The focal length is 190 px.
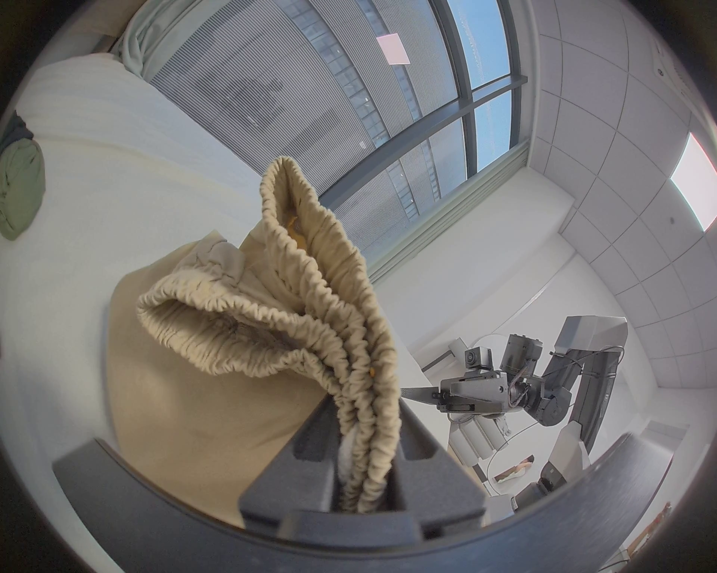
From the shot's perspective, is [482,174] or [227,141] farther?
[482,174]

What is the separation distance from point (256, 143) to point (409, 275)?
1791mm

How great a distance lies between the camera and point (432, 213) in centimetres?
169.1

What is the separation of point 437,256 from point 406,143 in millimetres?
1191

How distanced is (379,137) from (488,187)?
4.620 ft

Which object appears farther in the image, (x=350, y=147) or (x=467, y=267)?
(x=467, y=267)

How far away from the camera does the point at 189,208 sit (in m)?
0.270

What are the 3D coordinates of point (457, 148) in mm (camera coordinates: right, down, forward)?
(920, -1288, 1433)

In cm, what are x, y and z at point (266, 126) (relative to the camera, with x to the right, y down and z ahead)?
(-50.1, -88.3, 81.0)

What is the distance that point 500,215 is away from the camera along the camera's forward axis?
1786 mm

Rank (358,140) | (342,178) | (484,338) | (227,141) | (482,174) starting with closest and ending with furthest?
(227,141) → (358,140) → (342,178) → (482,174) → (484,338)

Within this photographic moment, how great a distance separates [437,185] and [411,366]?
1.682 m

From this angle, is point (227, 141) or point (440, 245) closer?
point (227, 141)

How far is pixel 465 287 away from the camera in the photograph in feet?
5.986

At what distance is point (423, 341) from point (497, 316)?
1094 millimetres

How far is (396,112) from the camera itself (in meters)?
1.046

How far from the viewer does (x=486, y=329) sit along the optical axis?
2.175 metres

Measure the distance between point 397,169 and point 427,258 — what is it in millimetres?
1013

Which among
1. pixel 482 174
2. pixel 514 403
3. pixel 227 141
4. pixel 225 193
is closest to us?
pixel 514 403

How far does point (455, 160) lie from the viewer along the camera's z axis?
1.535m

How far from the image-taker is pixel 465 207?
184.0cm

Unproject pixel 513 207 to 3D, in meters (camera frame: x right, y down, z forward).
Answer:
(1.757, -0.897, 1.731)

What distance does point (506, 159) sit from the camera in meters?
1.531
